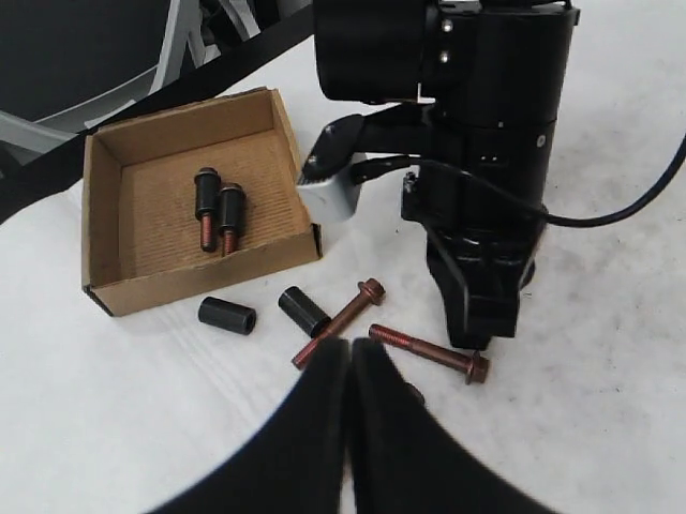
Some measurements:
Question: Depth estimate for the point at (412, 450), please.
1) 1.5 inches
2) 2.9 inches
Answer: 2

Question: Depth estimate for the point at (587, 187), please.
1) 8.2 inches
2) 52.2 inches
3) 28.2 inches
4) 15.2 inches
Answer: 4

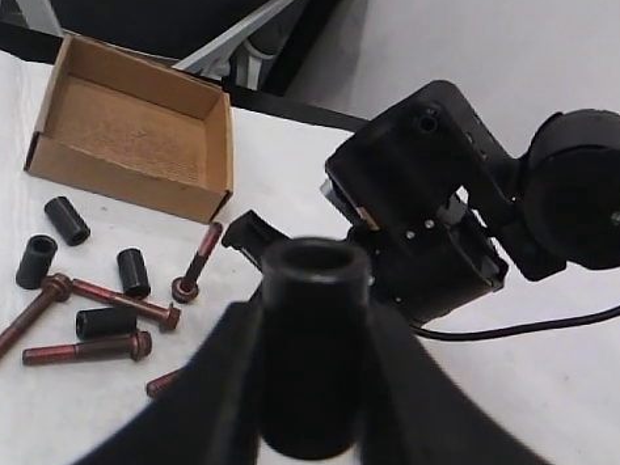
Question: Depth estimate for the point at (509, 77), please.
1) 30.5 inches
2) 21.6 inches
3) 60.6 inches
4) 43.0 inches
Answer: 4

Question: Depth estimate for the point at (586, 98), please.
1) 37.6 inches
2) 85.9 inches
3) 129.8 inches
4) 56.9 inches
Answer: 1

